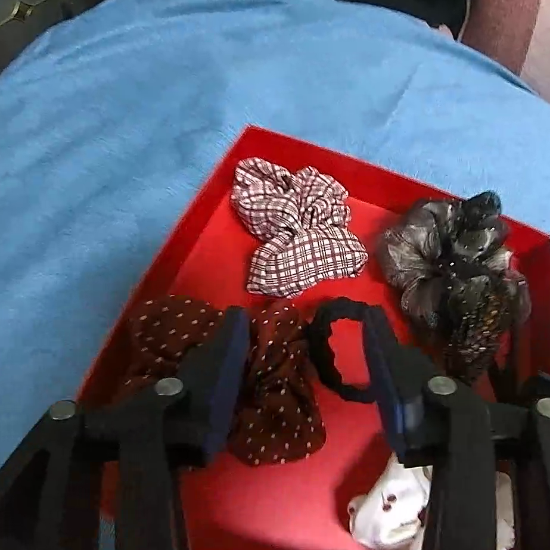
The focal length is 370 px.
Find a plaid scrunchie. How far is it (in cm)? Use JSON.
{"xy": [297, 234], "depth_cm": 19.2}
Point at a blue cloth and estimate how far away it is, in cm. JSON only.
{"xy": [70, 180], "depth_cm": 23.0}
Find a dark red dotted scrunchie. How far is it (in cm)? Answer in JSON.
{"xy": [279, 395], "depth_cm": 13.9}
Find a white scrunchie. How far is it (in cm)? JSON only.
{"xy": [392, 514], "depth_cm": 11.6}
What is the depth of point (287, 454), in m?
0.13
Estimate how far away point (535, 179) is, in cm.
31.5
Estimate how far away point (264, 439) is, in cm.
13.1
